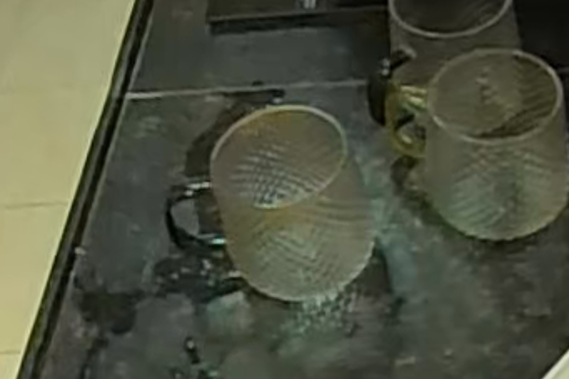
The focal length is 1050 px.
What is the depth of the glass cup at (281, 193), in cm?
60.3
